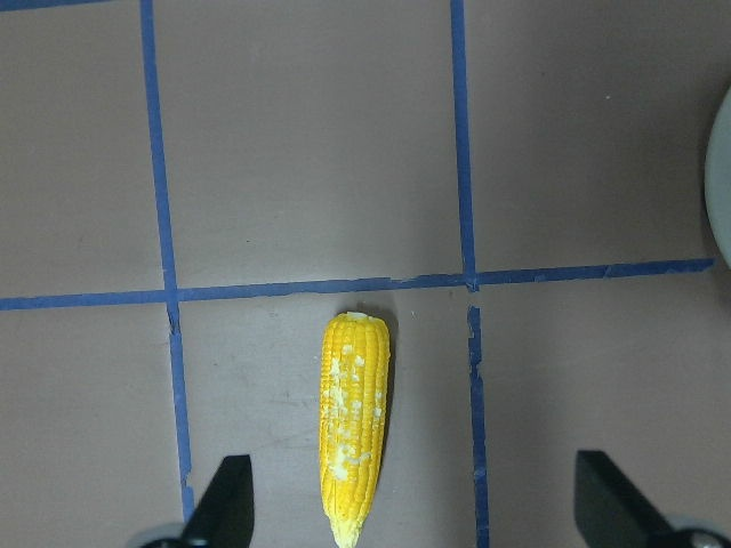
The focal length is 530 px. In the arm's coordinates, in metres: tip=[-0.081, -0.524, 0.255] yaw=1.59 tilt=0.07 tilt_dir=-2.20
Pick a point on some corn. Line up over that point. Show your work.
Corn: pixel (354, 377)
Going straight down, the gripper lands at: (402, 327)
Offset right in the image: about -0.035 m
Offset up in the image: about -0.027 m
Image right, in the arm's axes = (cos(yaw), sin(yaw)) = (cos(1.59), sin(1.59)) = (-0.019, 1.000)
Image up, in the arm's axes = (-sin(yaw), cos(yaw)) = (-1.000, -0.019)
Move = offset right * image right + offset up * image up = -0.035 * (-0.019, 1.000) + (-0.027) * (-1.000, -0.019) = (0.028, -0.034) m
Goal = tip + move = (-0.081, -0.524) + (0.028, -0.034) = (-0.053, -0.558) m
Length of the move = sqrt(0.028^2 + (-0.034)^2) = 0.044 m
Lined up to begin with (within 0.02 m)? 0.044 >= 0.02, so no
